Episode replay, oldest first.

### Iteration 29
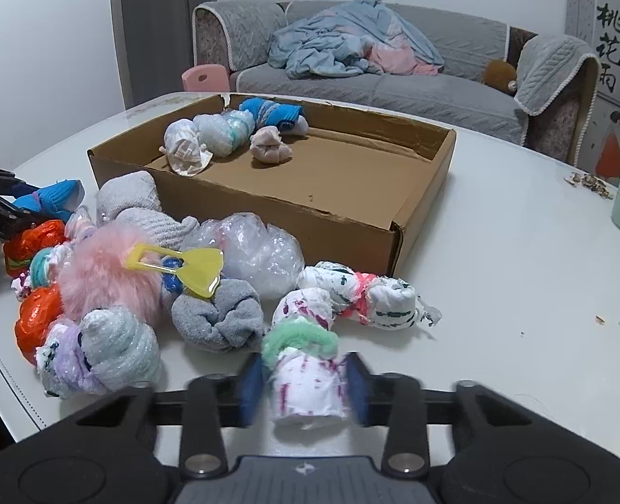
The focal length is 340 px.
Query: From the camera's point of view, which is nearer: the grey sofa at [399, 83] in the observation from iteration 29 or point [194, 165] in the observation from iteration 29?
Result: Point [194, 165] in the observation from iteration 29.

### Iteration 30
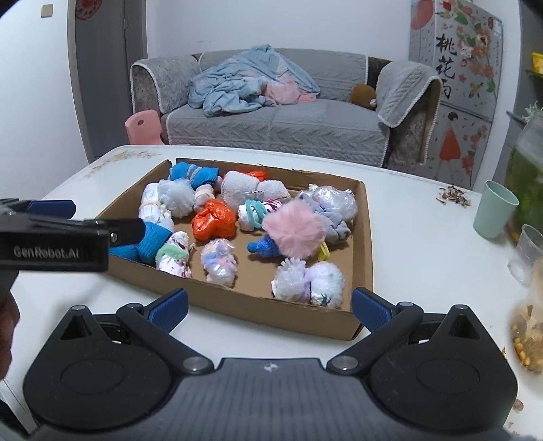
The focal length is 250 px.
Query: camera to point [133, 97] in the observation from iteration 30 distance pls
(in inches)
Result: Approx. 45.0 inches.
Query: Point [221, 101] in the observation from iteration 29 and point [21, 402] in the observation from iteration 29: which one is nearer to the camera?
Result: Point [21, 402] in the observation from iteration 29.
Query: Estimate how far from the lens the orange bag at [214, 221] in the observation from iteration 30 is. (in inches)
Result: Approx. 11.3 inches.
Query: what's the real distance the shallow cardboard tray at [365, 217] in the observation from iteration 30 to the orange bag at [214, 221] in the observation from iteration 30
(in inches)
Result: Approx. 6.7 inches.
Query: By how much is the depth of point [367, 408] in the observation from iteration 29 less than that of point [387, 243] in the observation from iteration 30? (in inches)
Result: 8.4 inches.
